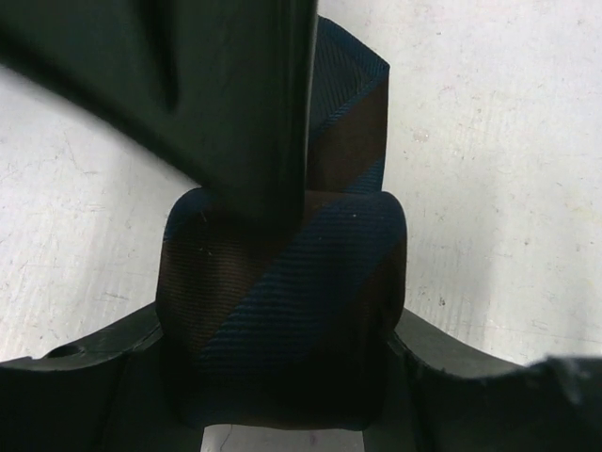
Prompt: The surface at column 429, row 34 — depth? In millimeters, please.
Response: 175 mm.

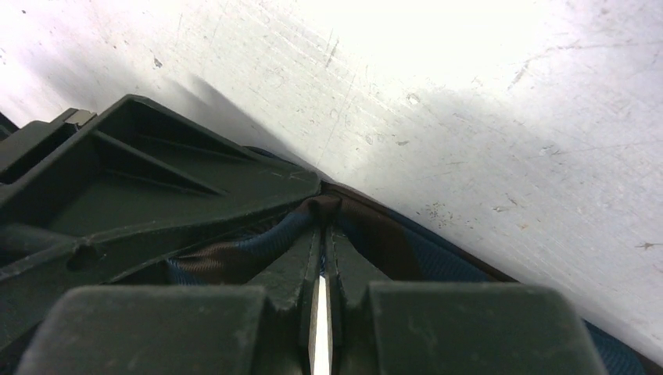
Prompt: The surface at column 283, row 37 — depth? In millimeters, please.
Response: 112 mm.

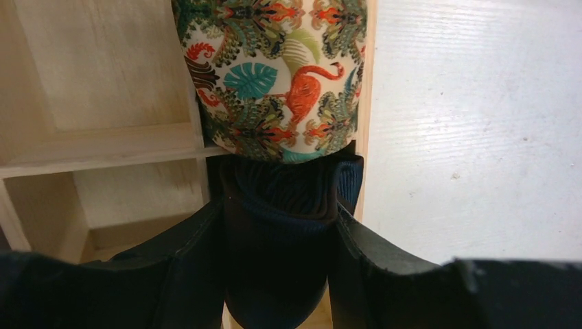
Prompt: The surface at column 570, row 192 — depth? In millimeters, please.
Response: 293 mm.

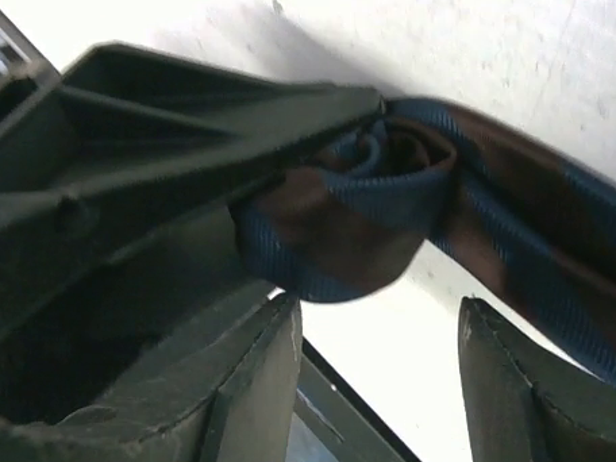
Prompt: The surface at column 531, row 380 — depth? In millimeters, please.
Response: 84 mm.

